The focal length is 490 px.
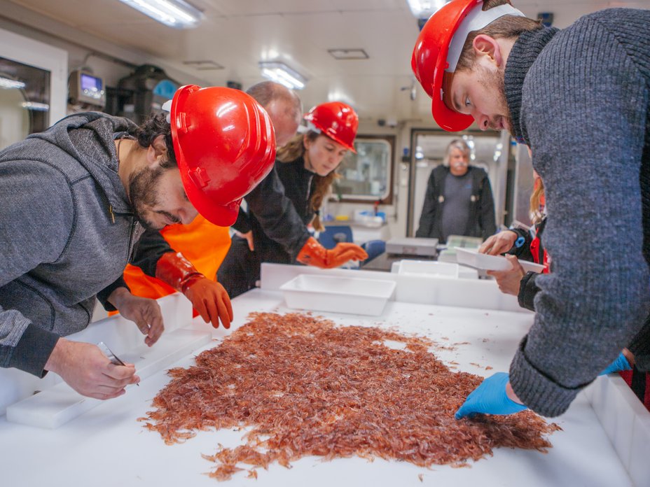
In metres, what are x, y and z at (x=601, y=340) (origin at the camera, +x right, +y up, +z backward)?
(0.40, -0.14, -0.71)

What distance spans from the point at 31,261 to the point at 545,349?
1033 millimetres

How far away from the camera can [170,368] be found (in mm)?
1424

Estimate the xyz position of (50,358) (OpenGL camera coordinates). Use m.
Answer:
(-0.59, -0.25, -1.04)

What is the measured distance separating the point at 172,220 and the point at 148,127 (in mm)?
255

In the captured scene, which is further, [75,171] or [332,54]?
[332,54]

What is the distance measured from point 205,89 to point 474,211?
475 centimetres

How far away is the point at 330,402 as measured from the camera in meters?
1.19

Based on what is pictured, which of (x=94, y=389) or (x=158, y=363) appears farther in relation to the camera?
(x=158, y=363)

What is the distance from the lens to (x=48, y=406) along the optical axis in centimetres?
109

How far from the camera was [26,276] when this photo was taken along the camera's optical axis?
3.92 feet

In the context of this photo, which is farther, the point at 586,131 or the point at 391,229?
the point at 391,229

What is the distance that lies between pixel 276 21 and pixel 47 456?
11.7 ft

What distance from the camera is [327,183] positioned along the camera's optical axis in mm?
3094

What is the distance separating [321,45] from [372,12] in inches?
37.9

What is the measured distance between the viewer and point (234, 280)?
2929 mm

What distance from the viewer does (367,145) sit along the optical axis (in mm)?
9158

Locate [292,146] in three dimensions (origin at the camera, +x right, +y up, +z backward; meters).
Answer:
(-0.20, 0.58, -2.92)

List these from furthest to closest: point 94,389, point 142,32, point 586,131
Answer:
point 142,32 → point 94,389 → point 586,131

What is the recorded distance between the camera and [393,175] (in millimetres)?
8969

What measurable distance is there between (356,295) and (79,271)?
3.64 feet

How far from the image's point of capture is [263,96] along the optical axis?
2.41m

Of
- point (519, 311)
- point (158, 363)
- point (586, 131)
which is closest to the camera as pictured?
point (586, 131)
